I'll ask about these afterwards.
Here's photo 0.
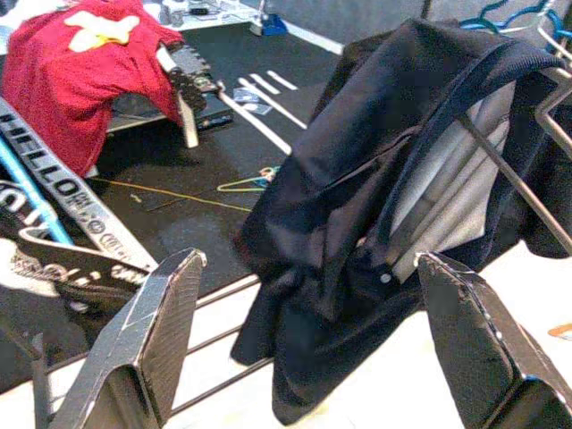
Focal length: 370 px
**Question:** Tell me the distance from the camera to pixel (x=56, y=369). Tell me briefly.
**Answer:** Approximately 896 mm.

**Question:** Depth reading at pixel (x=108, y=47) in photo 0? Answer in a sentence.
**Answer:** Its depth is about 1260 mm.

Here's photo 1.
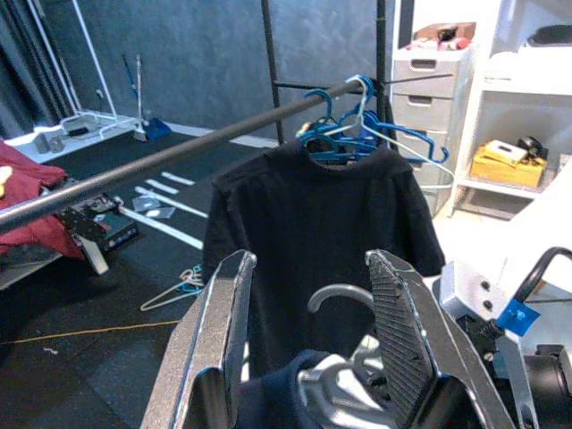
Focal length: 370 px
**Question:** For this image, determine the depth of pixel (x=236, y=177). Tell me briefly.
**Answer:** Approximately 636 mm.

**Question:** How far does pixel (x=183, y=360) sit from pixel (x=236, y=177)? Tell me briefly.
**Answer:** approx 579 mm

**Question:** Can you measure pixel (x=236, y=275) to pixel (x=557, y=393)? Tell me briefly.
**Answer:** Around 222 mm.

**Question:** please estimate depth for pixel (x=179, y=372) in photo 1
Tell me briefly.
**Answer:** 68 mm or so.

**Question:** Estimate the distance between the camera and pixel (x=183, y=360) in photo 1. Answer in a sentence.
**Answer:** I'd estimate 69 mm.

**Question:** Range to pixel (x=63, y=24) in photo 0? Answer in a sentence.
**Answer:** That's 1322 mm.

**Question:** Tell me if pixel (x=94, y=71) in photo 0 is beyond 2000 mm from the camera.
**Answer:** No.

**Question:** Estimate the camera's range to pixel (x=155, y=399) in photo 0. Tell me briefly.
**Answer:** Close to 74 mm.

